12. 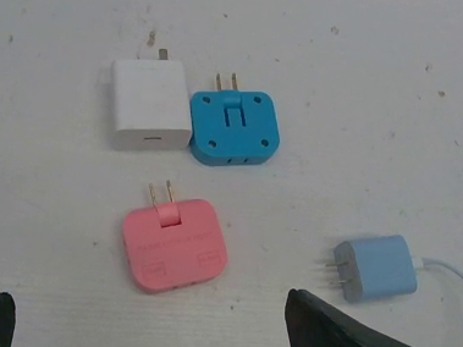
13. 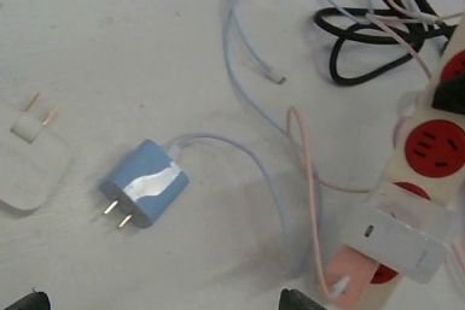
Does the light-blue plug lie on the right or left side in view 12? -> right
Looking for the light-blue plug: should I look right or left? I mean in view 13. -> left
